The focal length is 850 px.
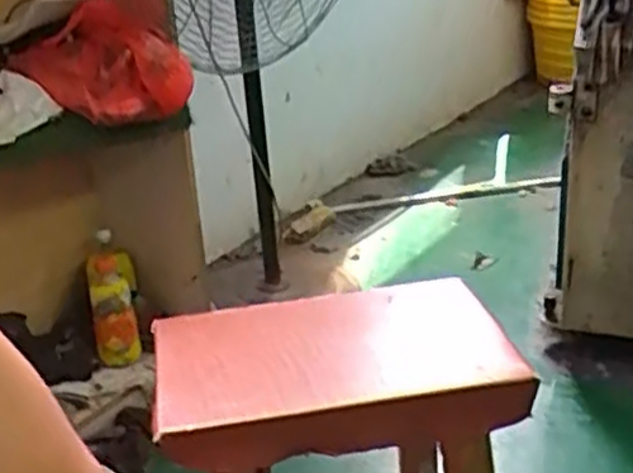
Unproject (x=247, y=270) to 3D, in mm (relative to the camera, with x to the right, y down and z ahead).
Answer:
(-183, 89, 2251)

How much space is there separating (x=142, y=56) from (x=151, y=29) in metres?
0.049

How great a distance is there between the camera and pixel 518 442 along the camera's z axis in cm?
153.8

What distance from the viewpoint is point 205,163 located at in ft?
6.866

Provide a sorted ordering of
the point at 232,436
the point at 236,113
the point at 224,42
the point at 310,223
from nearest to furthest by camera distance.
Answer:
the point at 232,436 < the point at 224,42 < the point at 236,113 < the point at 310,223

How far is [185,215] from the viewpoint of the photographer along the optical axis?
169.1 centimetres

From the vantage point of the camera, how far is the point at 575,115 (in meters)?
1.664

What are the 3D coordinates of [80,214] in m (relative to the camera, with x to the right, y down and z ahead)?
(-0.512, -0.048, 1.830)

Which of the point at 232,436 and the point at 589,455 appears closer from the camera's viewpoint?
the point at 232,436

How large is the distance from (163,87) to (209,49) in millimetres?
273

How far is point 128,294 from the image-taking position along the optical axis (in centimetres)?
166.7

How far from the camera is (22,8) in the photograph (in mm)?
1607

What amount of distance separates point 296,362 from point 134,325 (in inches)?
33.02

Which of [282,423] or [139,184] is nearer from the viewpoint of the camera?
[282,423]

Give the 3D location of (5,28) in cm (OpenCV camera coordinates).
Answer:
(-60.0, -40.2, 162.3)

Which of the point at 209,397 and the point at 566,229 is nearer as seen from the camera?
the point at 209,397

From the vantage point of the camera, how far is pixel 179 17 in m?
1.573

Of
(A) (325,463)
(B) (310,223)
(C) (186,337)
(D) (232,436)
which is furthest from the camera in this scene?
(B) (310,223)

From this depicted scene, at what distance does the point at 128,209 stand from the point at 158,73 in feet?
1.475

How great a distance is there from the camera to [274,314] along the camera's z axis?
972 mm

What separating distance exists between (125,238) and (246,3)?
0.563 meters

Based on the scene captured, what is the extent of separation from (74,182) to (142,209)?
0.192 m

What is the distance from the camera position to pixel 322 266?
229.4cm
